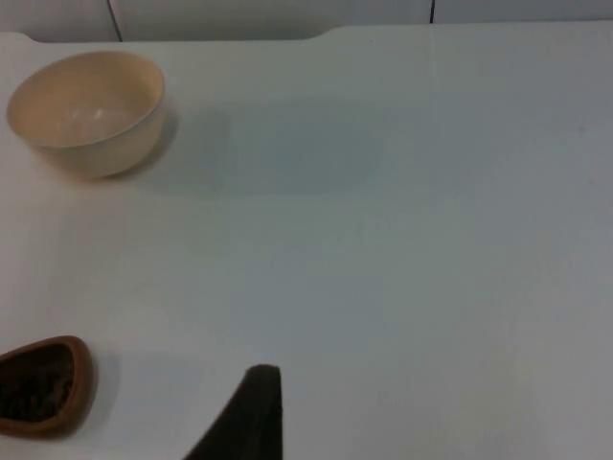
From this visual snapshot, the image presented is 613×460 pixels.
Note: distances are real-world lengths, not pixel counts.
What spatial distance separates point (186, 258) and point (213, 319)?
0.234 ft

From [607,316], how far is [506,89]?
0.29 metres

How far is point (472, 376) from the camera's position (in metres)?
0.42

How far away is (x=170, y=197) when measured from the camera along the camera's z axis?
1.831ft

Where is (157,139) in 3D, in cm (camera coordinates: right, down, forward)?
(-15.6, -11.3, 61.7)

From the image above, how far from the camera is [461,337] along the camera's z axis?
442mm

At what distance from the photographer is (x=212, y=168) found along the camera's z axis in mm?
583

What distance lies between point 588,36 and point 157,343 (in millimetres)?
597

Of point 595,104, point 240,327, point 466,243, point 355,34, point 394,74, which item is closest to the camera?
point 240,327

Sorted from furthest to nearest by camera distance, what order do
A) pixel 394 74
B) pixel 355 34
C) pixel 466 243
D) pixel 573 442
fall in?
1. pixel 355 34
2. pixel 394 74
3. pixel 466 243
4. pixel 573 442

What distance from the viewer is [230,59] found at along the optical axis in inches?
27.78

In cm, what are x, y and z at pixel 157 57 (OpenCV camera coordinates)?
(-18.1, -23.2, 71.9)

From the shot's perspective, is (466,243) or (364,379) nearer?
(364,379)

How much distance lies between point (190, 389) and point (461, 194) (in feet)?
0.97

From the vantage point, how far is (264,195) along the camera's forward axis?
55.2 cm

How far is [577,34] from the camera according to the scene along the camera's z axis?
2.280 ft

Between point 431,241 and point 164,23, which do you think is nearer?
point 431,241

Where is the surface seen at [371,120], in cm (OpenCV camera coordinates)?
(6.9, -13.3, 61.5)

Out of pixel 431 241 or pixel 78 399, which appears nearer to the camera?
pixel 78 399

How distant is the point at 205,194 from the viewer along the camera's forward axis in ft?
1.83

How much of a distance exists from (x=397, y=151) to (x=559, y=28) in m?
0.30

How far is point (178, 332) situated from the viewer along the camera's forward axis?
461 millimetres

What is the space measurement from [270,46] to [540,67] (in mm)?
314
